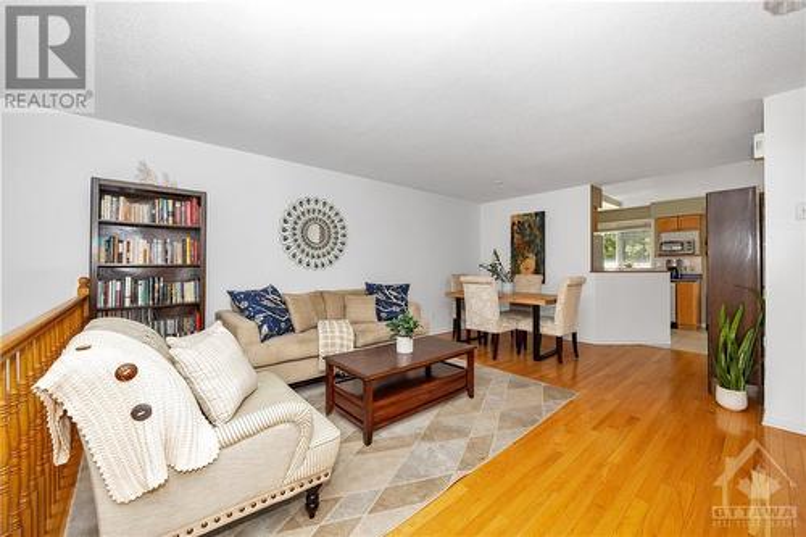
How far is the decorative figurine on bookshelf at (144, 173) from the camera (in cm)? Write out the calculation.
Edge pixels: (145, 160), (145, 183)
True size ≈ 20.4 cm
Size in the image = 183 - 160 = 23 px
Focal length ≈ 320 px
Distance from the camera = focal length * true size / size in the image = 320 * 20.4 / 23 = 283.8 cm
